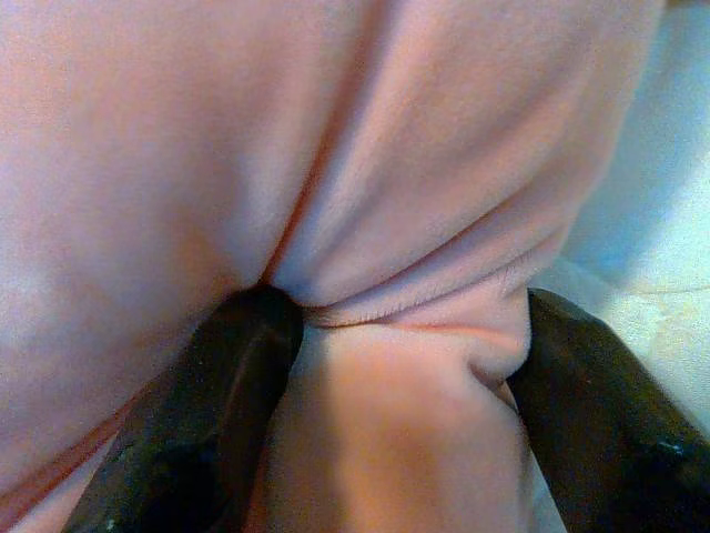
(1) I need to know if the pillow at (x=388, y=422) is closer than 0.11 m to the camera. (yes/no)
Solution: Yes.
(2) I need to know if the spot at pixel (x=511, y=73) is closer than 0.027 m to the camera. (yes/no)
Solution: No.
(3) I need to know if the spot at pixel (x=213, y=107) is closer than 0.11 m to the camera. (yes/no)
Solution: Yes.
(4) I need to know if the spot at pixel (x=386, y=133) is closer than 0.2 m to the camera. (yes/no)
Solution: Yes.
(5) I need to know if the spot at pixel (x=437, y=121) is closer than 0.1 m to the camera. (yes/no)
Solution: Yes.
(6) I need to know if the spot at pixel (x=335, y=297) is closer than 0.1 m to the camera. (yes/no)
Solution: Yes.
